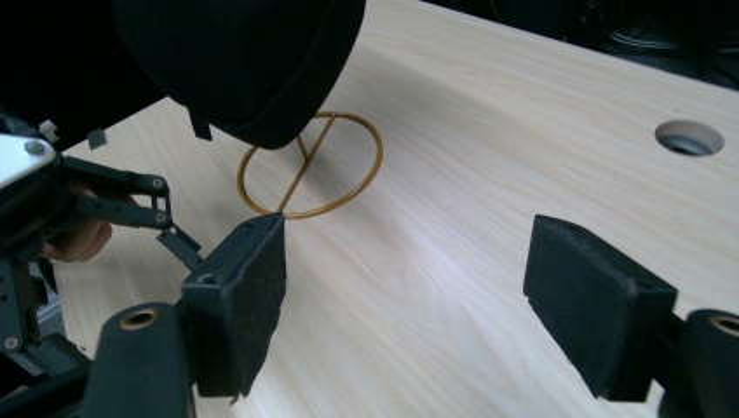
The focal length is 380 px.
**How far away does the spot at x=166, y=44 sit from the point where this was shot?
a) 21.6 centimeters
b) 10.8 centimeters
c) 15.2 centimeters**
a

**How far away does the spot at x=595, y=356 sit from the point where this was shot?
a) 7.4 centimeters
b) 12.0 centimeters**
a

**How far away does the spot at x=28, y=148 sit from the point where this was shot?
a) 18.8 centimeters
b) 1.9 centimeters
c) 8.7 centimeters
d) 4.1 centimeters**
a

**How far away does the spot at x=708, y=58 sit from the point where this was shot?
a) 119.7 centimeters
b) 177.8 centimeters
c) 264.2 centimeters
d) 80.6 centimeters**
a

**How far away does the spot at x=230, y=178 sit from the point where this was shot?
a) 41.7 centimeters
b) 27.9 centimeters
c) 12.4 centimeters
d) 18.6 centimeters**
a

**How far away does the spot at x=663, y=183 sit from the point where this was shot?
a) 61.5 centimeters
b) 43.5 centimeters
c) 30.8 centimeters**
c

